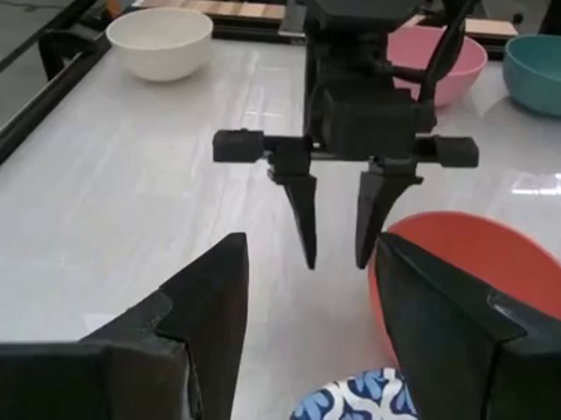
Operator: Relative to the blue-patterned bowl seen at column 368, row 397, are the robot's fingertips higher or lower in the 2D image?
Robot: Higher
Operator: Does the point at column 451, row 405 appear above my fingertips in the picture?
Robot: No
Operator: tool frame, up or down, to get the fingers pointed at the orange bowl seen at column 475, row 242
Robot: Down
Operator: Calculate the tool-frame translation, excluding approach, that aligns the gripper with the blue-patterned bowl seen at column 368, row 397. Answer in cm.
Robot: Right by 4.6 centimeters, down by 15.1 centimeters
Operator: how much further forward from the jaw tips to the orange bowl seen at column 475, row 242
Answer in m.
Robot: 0.232 meters
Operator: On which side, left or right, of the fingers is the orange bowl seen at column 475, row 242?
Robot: Right
